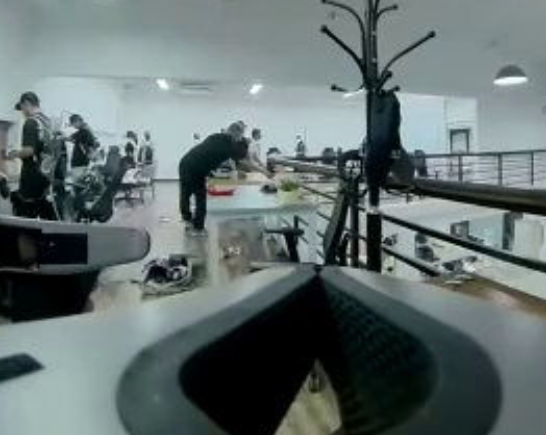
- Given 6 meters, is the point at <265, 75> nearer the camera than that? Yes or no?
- yes
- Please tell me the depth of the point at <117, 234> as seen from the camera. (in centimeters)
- 22.2 centimeters
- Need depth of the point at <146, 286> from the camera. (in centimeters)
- 261.1 centimeters
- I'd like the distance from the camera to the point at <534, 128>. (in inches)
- 186.7 inches
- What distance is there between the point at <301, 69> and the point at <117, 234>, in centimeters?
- 472.6 centimeters
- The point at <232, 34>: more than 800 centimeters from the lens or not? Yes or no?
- no
